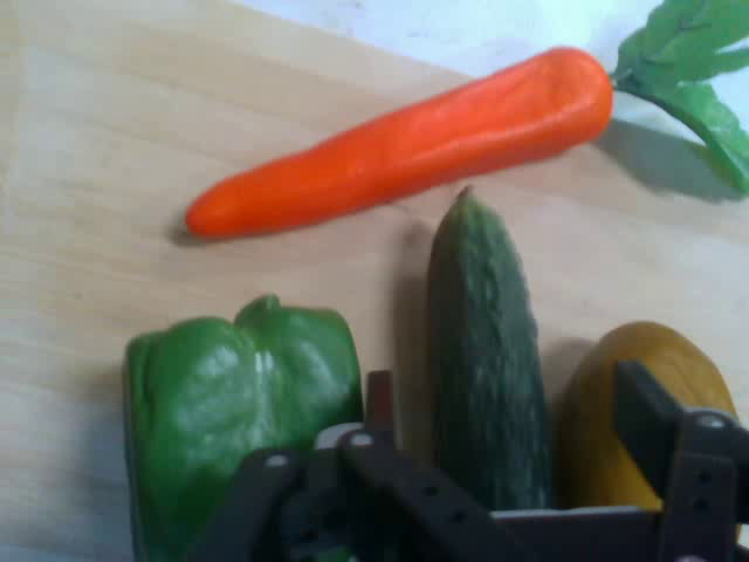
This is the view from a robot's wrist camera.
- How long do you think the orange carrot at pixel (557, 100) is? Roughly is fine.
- About 17 cm
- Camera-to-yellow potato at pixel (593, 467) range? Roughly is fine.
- About 23 cm
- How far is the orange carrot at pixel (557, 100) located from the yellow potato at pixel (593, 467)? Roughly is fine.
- About 14 cm
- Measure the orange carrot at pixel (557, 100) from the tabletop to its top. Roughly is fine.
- About 4 cm
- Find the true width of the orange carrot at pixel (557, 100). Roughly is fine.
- About 3 cm
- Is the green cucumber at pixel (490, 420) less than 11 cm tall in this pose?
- Yes
